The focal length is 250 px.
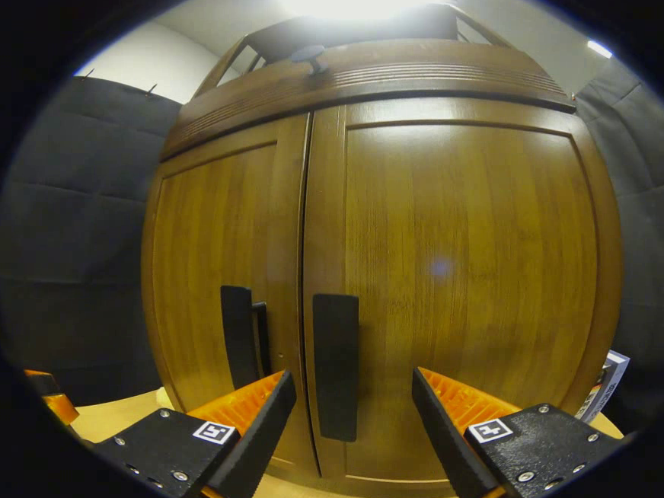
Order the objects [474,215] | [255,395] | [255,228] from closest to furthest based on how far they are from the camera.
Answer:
1. [255,395]
2. [474,215]
3. [255,228]

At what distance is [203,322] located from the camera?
8.86 inches

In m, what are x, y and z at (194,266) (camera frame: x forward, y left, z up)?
(0.232, 0.148, -0.018)

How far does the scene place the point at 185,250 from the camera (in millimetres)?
240

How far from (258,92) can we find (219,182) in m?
0.136

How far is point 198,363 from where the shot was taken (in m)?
0.229

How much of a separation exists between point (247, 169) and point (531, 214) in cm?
24.7

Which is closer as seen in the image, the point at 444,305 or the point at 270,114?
the point at 444,305

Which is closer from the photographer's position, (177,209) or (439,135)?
(439,135)

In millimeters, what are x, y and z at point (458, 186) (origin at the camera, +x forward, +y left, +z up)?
(152, -88, 52)

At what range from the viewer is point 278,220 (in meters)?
0.199

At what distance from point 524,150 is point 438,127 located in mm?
74

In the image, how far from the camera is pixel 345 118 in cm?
18.6

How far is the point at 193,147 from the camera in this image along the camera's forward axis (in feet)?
0.835

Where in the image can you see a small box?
[610,382]

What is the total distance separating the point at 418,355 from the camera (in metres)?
0.152

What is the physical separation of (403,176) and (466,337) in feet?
0.458

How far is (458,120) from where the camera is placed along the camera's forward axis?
0.154 meters
